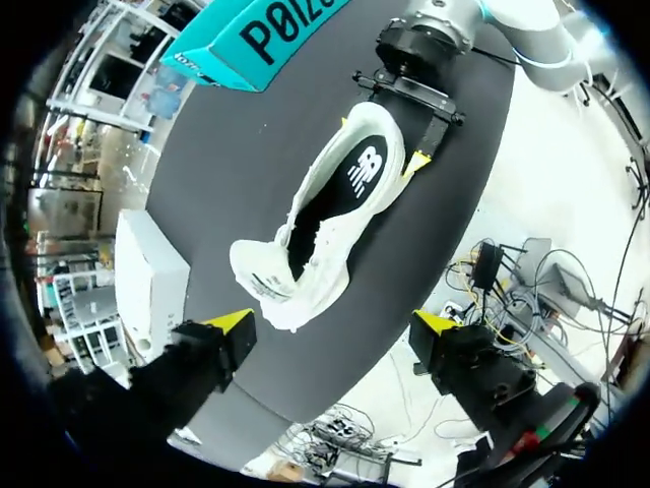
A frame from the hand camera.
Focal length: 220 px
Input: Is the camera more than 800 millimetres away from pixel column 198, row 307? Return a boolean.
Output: False
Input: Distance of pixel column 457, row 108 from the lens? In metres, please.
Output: It's 0.233 metres away.
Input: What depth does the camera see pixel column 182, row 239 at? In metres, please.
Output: 0.396 metres from the camera.
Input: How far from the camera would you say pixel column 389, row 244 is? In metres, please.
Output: 0.274 metres, roughly.
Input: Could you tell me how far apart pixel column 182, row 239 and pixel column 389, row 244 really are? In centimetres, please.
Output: Estimated: 42.5 centimetres.
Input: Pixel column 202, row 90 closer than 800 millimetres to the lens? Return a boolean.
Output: True
